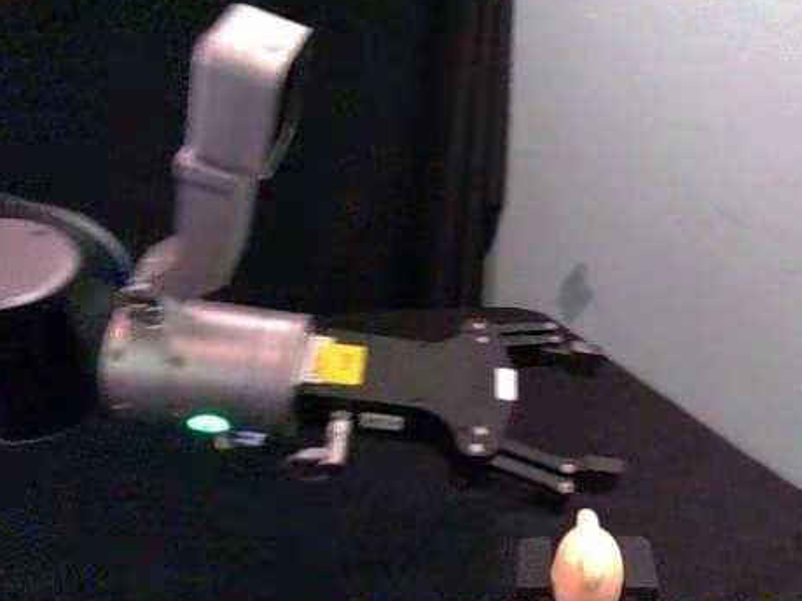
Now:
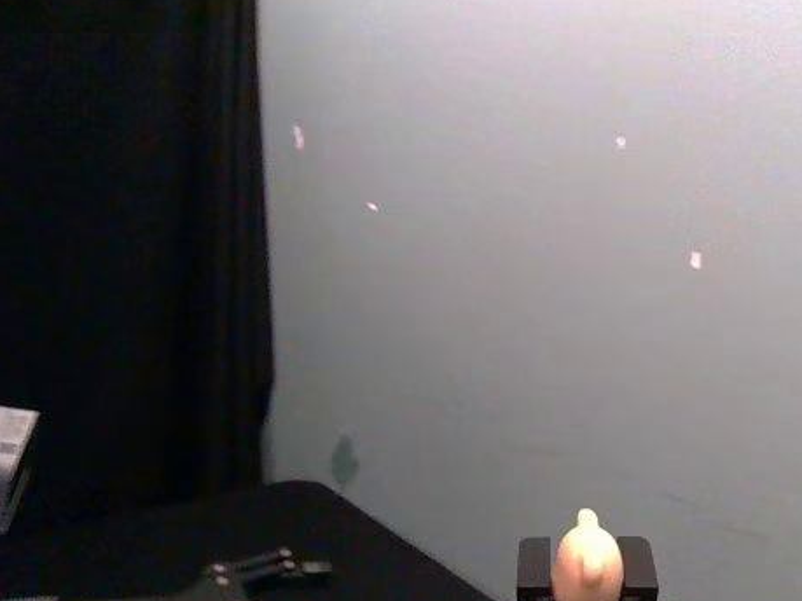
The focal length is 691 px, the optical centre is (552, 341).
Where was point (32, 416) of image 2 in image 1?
[300, 33]
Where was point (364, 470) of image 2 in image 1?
[597, 302]
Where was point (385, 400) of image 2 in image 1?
[634, 219]
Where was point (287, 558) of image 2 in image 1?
[552, 332]
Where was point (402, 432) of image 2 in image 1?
[651, 255]
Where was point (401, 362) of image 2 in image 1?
[660, 172]
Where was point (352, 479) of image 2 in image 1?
[582, 310]
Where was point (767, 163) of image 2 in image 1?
out of view
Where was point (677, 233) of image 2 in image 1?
out of view
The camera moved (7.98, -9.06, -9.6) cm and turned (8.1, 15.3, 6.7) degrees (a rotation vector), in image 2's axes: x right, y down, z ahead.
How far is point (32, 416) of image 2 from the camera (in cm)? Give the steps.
In image 1: (300, 33)
Lens distortion: small
With the camera's turn undone = (300, 33) rotated by (-8.1, -15.3, -6.7) degrees = (49, 152)
Shift in y = 152 - 416 = -264 px
Pixels from centre = 152 - 341 = -189 px
Depth = (focal length * move down - pixels from centre * move ahead) / shift = (691 * (-9.06) - (-189) * (-9.6)) / (-264) = (-6260.46 - 1814.4) / (-264) = -8074.86 / (-264) = 30.6 cm
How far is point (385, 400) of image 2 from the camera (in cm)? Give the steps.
In image 1: (634, 219)
Lens distortion: small
With the camera's turn undone = (634, 219) rotated by (-8.1, -15.3, -6.7) degrees = (440, 320)
Shift in y = 320 - 400 = -80 px
Pixels from centre = 320 - 341 = -21 px
Depth = (focal length * move down - pixels from centre * move ahead) / shift = (691 * (-9.06) - (-21) * (-9.6)) / (-80) = (-6260.46 - 201.6) / (-80) = -6462.06 / (-80) = 80.8 cm
